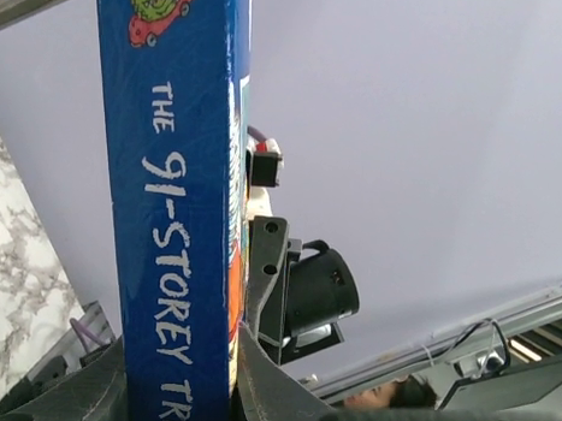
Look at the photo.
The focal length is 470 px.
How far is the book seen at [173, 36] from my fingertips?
9.3 cm
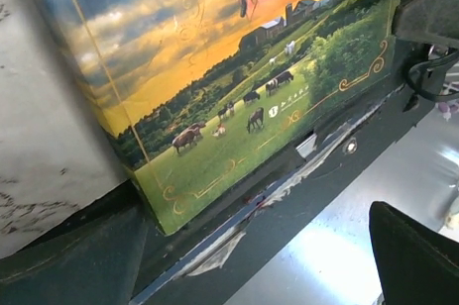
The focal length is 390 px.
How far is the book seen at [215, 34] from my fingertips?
6.6 cm
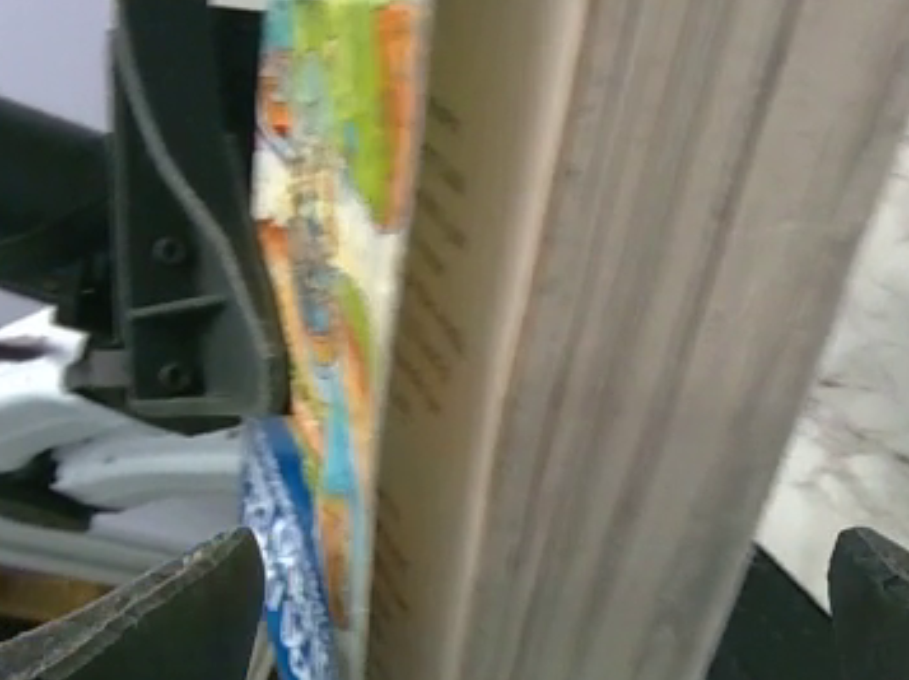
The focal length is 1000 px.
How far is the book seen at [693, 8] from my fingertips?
8.6 cm
